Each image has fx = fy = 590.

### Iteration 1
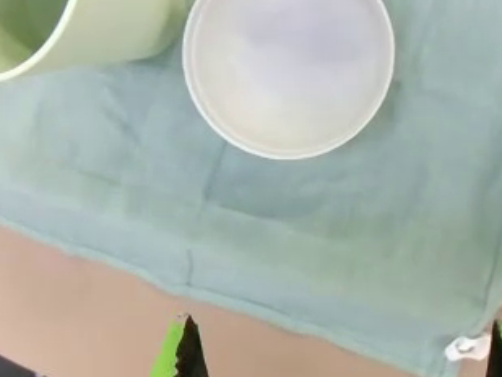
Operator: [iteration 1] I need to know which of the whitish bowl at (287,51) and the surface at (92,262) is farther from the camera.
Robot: Farther: the surface at (92,262)

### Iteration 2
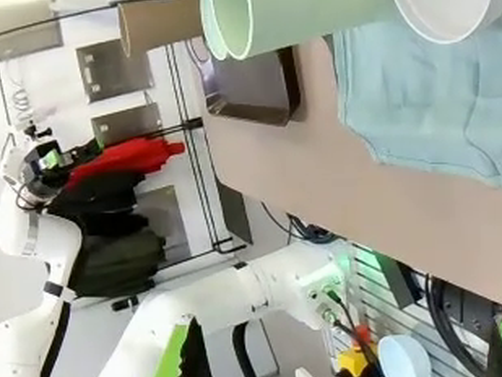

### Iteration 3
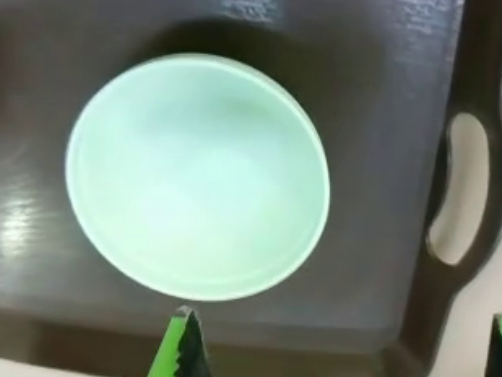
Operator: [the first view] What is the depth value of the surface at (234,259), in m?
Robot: Approximately 0.365 meters.
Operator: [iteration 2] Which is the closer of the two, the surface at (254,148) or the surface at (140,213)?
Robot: The surface at (254,148) is the nearer one.
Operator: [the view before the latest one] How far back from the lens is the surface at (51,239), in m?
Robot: Looks like 1.085 meters.
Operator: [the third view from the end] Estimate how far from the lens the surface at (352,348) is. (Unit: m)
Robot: Depth: 0.388 meters.
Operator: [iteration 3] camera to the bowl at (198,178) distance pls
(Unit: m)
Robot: 0.288 meters from the camera.
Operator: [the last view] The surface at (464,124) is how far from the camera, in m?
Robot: 0.279 meters.
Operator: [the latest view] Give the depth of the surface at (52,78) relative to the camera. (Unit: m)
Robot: 0.293 meters.
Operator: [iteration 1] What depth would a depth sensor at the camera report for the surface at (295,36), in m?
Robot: About 0.348 meters from the camera.
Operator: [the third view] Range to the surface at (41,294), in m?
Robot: It's about 0.366 meters away.
